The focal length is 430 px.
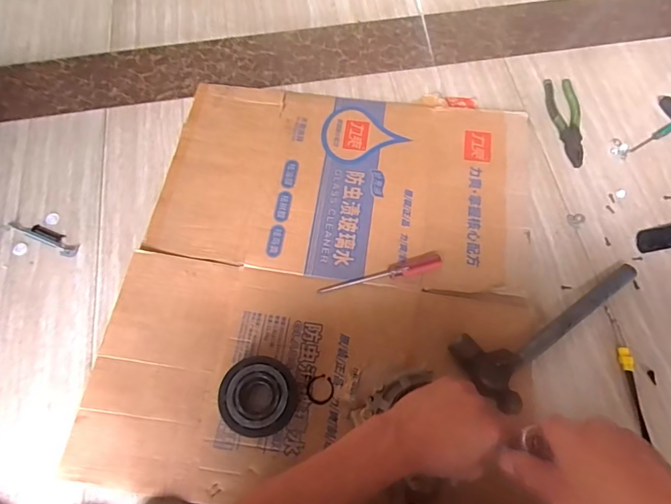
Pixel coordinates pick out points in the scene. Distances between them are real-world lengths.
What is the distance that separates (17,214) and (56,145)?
0.485 ft

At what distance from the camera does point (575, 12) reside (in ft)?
3.069

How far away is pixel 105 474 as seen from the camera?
55.6cm

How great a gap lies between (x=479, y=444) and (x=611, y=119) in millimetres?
718

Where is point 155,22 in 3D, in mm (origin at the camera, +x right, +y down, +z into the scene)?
(-373, -477, 912)

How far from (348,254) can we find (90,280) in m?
0.396

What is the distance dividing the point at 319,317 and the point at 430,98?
47.2 cm

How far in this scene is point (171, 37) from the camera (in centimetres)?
89.7

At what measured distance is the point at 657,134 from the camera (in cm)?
78.5

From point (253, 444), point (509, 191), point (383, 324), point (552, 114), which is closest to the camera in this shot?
point (253, 444)

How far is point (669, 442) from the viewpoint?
583 mm

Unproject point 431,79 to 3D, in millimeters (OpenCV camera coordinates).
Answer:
(189, -339, 849)

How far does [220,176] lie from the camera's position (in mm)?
735

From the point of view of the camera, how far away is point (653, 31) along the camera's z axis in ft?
2.943

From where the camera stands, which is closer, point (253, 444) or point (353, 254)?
point (253, 444)

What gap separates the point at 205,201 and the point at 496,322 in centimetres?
49.6

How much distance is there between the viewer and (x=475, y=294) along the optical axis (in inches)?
25.94

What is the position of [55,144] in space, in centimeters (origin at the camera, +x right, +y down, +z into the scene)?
(-48.9, -18.9, 77.1)

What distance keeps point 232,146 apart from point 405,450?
0.574 meters

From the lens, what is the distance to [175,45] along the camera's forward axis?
892mm

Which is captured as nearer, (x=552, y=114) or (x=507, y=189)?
(x=507, y=189)

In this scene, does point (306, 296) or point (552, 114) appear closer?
point (306, 296)

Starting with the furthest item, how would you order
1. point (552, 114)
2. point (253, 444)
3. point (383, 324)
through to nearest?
point (552, 114) > point (383, 324) > point (253, 444)
